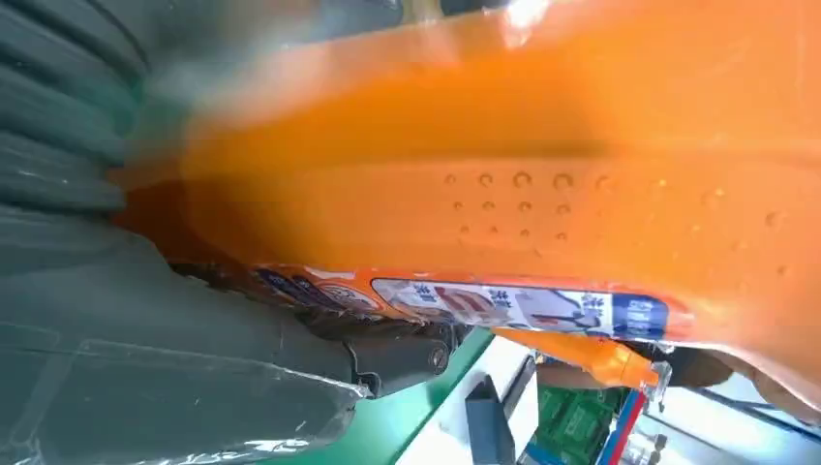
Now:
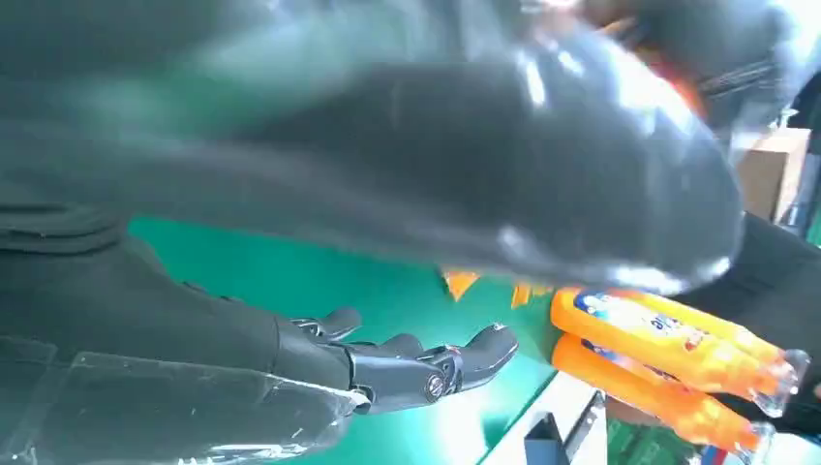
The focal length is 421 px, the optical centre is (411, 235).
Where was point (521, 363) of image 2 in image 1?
hidden
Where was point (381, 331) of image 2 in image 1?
hidden
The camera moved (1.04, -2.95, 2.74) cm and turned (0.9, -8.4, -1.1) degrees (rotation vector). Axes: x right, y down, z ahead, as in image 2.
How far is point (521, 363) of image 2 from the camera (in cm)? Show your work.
Match in image 1: hidden, so can't triangulate
Depth ≈ 62.1 cm
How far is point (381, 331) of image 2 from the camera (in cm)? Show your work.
Match in image 1: hidden, so can't triangulate
Depth ≈ 43.4 cm
